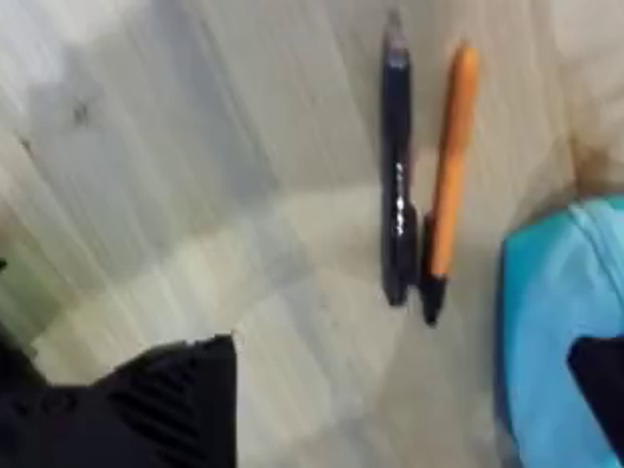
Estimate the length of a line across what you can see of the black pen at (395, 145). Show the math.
True size ≈ 14.3 cm
Endpoints: (390, 15), (402, 304)
Size in pixels = sqrt((402 - 390)^2 + (304 - 15)^2) = 289 px
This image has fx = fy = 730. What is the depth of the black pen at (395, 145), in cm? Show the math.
Distance from the camera = focal length * true size / size in pixels = 730 * 14.3 / 289 = 36.1 cm
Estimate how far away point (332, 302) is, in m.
0.38
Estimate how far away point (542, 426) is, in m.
0.39
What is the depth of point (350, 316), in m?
0.39
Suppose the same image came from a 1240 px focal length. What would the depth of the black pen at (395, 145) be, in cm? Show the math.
Distance from the camera = focal length * true size / size in pixels = 1240 * 14.3 / 289 = 61.4 cm
